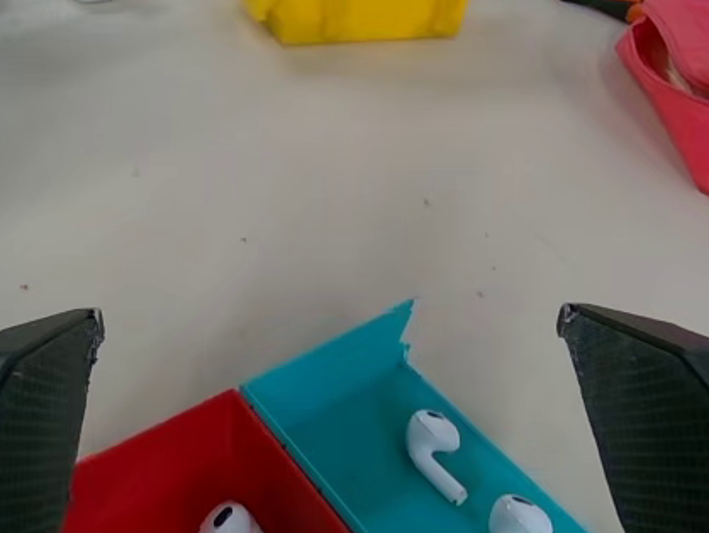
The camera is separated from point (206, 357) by 9.8 in.
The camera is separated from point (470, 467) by 8.6 in.
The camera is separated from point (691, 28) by 17.6 in.
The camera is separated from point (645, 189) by 15.7 in.
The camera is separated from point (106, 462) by 6.8 in.
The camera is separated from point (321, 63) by 17.8 in.
